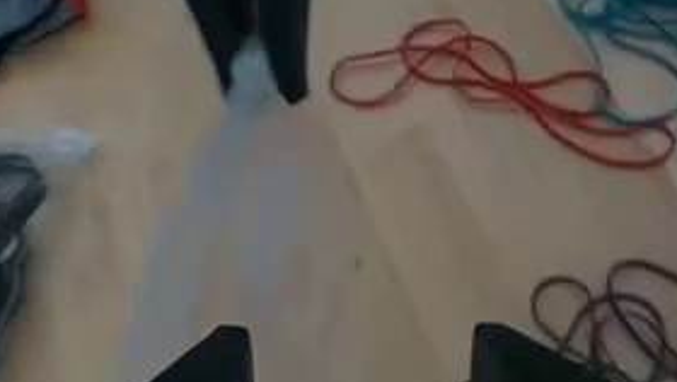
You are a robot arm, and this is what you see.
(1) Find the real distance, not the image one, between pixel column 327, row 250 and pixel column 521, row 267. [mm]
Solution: Approximately 91 millimetres
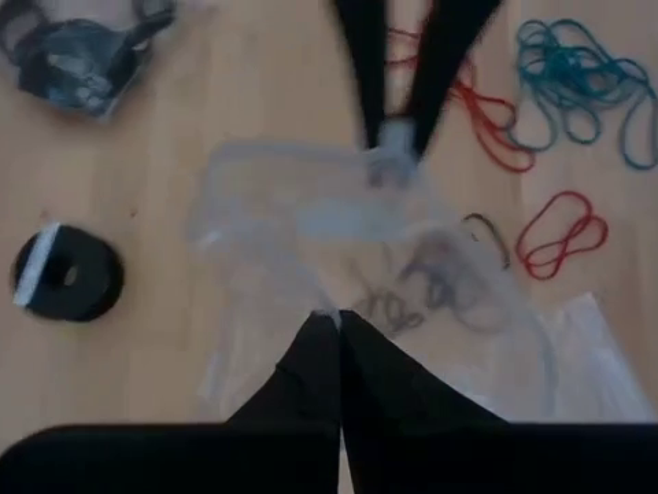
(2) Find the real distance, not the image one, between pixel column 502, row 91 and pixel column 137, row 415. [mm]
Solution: Approximately 387 millimetres
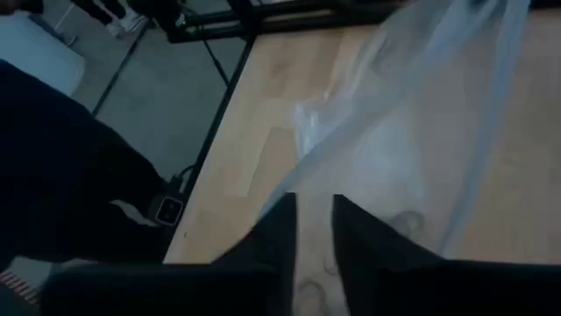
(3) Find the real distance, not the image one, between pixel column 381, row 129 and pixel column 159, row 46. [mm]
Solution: Approximately 2208 millimetres
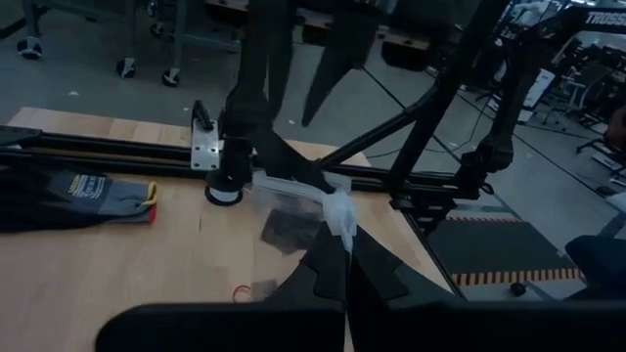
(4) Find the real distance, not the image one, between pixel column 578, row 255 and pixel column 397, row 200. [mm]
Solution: Approximately 1033 millimetres
